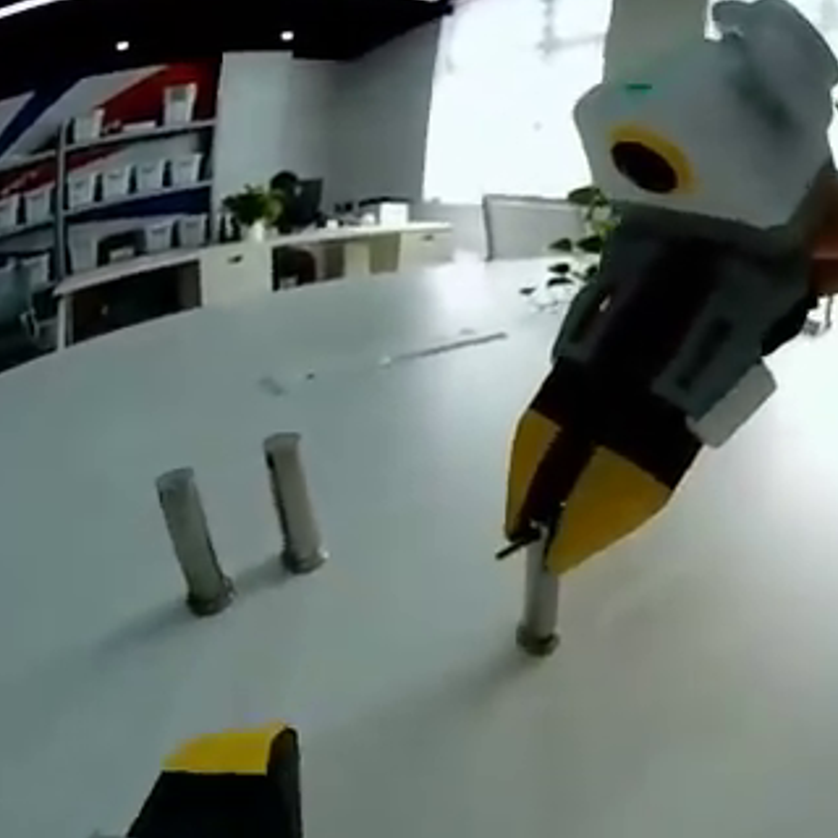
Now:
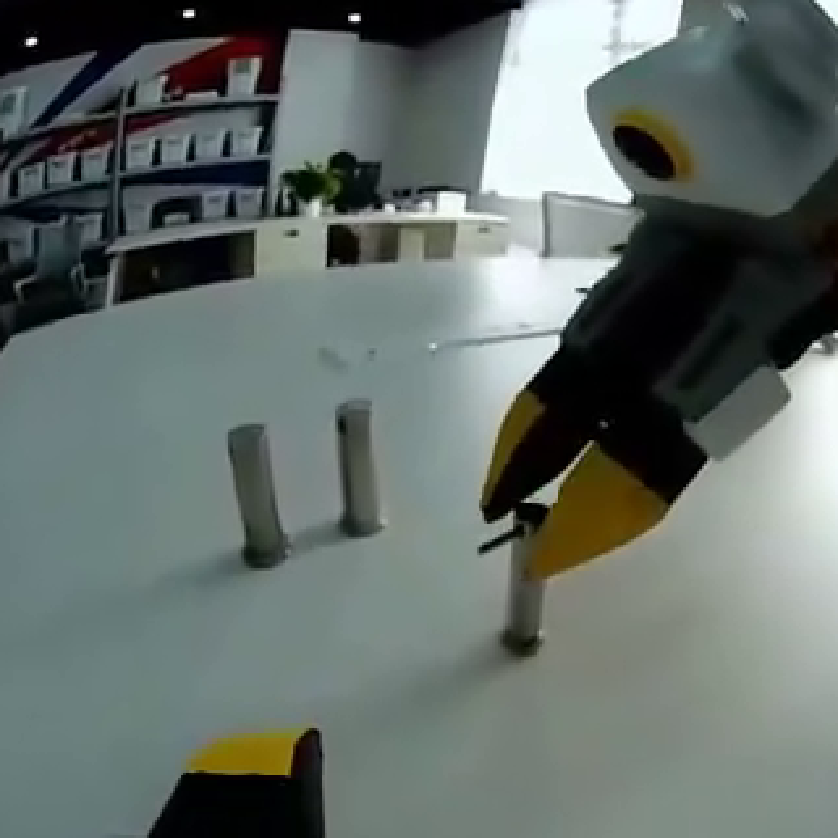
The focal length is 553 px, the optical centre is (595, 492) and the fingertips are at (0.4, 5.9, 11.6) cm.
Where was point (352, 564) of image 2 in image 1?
[298, 602]
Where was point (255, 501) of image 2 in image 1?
[190, 547]
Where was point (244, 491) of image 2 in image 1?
[178, 536]
